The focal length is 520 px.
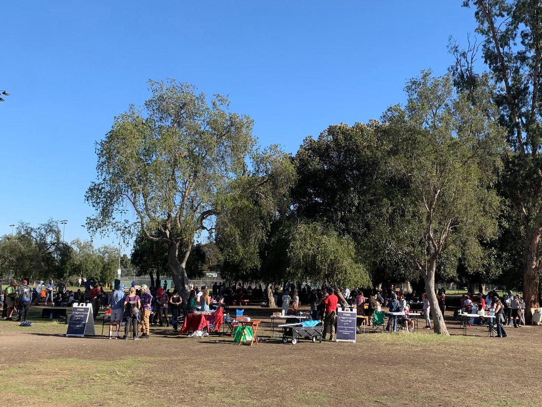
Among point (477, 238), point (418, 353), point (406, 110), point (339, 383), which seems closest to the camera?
point (339, 383)

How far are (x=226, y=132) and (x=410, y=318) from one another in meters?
11.5

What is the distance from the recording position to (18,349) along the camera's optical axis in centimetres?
1233

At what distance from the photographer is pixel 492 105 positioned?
72.1 ft

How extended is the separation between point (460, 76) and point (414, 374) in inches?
850

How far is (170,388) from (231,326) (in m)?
8.43

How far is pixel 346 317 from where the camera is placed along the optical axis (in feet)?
51.3

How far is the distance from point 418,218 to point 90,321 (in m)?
12.7

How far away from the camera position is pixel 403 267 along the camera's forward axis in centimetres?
2597

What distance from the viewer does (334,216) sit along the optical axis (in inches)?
1244

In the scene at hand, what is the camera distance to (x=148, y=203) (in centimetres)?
2158

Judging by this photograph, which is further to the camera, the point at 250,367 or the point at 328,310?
the point at 328,310

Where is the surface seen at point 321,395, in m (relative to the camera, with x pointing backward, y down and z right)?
(-8.17, 3.02, 0.80)

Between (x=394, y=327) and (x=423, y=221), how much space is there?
4214 millimetres

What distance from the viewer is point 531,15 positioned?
2665 centimetres

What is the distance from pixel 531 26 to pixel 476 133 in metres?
11.4

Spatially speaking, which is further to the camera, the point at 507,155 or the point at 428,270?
the point at 507,155

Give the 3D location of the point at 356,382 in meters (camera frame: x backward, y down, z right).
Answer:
(-9.32, 3.21, 1.54)

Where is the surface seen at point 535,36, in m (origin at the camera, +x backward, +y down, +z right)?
(-26.73, -8.62, 13.65)

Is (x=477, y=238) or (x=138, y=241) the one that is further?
(x=138, y=241)

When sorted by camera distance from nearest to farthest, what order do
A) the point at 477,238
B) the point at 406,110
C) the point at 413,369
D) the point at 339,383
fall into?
the point at 339,383 < the point at 413,369 < the point at 406,110 < the point at 477,238

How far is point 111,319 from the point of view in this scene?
14923 mm

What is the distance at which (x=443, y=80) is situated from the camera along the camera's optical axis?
63.9 ft
